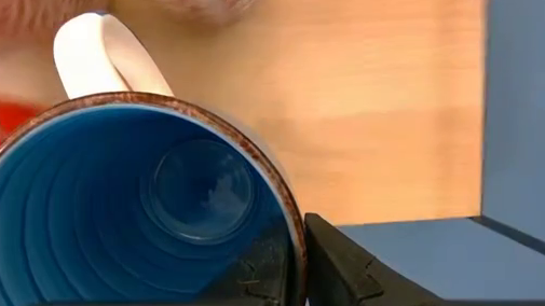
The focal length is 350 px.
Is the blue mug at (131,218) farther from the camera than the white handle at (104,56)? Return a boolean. True
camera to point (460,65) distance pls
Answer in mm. Estimated at 221 mm.
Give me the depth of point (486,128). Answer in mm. 270 mm or so.
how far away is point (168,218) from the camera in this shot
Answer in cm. It's roughly 15.2 cm from the lens.
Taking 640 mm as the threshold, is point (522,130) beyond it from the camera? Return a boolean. False
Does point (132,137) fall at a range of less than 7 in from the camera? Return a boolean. True
